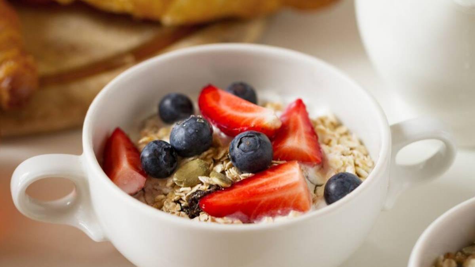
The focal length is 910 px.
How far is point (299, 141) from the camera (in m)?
0.341
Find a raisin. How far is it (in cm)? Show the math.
Location: (195, 201)
Edges: (186, 213), (212, 185)
Apparent span = sqrt((212 - 186)^2 + (213 - 185)^2) = 38 px
Real span: about 1.4 cm
Distance = focal length * real span / apparent span = 910 * 1.4 / 38 = 33.5 cm
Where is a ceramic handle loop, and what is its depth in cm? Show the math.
Location: (59, 207)
Edges: (19, 164), (104, 237)
Apparent span = sqrt((104 - 19)^2 + (237 - 164)^2) = 112 px
Real span: about 4.1 cm
Distance = focal length * real span / apparent span = 910 * 4.1 / 112 = 33.3 cm
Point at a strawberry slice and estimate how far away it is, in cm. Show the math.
Location: (261, 195)
Edges: (202, 208), (306, 184)
Apparent span = sqrt((306 - 202)^2 + (208 - 184)^2) = 107 px
Real span: about 3.7 cm
Distance = focal length * real span / apparent span = 910 * 3.7 / 107 = 31.5 cm
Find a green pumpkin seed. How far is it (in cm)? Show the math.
Location: (190, 173)
Edges: (175, 182), (208, 163)
Apparent span = sqrt((208 - 175)^2 + (182 - 163)^2) = 38 px
Real span: about 1.4 cm
Distance = focal length * real span / apparent span = 910 * 1.4 / 38 = 33.5 cm
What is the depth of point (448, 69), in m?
0.367
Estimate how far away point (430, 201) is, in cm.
37.7
